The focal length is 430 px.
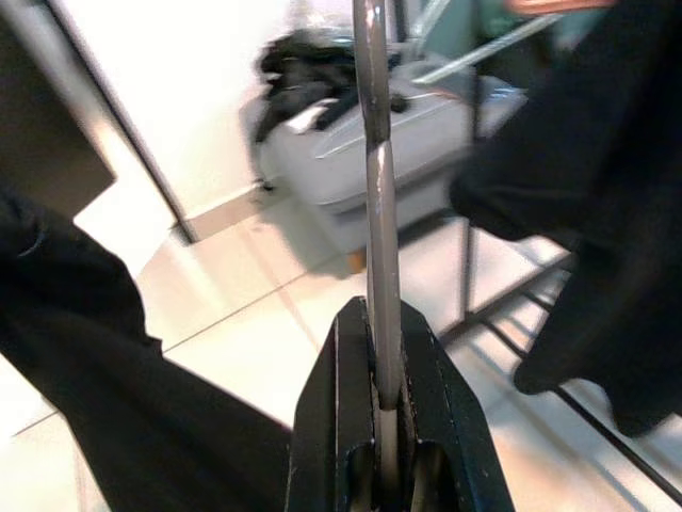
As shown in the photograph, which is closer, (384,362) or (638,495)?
(384,362)

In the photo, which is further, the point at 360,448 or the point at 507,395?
the point at 507,395

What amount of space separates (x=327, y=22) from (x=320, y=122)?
415 mm

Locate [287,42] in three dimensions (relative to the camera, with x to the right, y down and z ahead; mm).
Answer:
(-131, -494, 1020)

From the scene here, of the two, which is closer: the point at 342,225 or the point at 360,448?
the point at 360,448

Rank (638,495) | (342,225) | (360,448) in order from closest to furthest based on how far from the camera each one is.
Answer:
(360,448) < (638,495) < (342,225)

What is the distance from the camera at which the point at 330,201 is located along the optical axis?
0.85 metres

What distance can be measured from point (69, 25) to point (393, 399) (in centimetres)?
117.1

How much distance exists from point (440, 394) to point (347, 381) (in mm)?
15

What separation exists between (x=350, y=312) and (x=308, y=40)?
105.5cm

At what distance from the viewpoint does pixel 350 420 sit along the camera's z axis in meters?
0.07

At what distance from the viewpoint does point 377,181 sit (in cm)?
7.0

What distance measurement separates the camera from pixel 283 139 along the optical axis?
0.99 m

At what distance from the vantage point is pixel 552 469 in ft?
2.37

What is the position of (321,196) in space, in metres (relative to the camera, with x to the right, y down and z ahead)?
(-0.042, -0.107, 0.855)

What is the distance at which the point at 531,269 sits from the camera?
0.98 meters

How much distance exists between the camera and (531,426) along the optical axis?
77.3cm

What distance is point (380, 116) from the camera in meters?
0.07

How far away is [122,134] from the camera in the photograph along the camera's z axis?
1.10 meters

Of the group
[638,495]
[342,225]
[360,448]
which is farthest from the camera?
[342,225]

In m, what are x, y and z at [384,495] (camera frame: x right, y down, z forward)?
(0.007, 0.039, 0.069)

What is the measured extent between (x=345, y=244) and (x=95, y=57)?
0.72 meters
